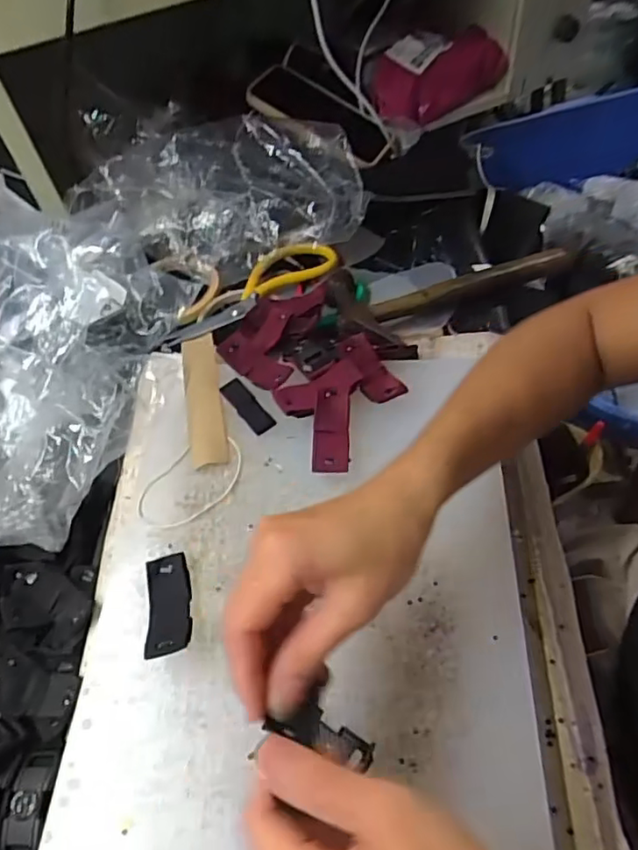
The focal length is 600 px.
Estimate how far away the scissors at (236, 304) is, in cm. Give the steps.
Edges: (154, 347), (335, 251)
True span across the view ≈ 19.6 cm
Span in pixels = sqrt((335 - 154)^2 + (347 - 251)^2) = 205 px
Depth = focal length * true span / span in pixels = 600 * 19.6 / 205 = 57.4 cm
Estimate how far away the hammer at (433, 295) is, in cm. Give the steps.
Edges: (327, 292), (570, 267)
True span across the view ≈ 22.9 cm
Span in pixels = sqrt((570 - 327)^2 + (292 - 267)^2) = 244 px
Depth = focal length * true span / span in pixels = 600 * 22.9 / 244 = 56.3 cm
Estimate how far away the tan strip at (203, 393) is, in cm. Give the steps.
Edges: (194, 339), (211, 466)
True span across the view ≈ 10.0 cm
Span in pixels = sqrt((211 - 194)^2 + (466 - 339)^2) = 128 px
Depth = focal length * true span / span in pixels = 600 * 10.0 / 128 = 46.9 cm
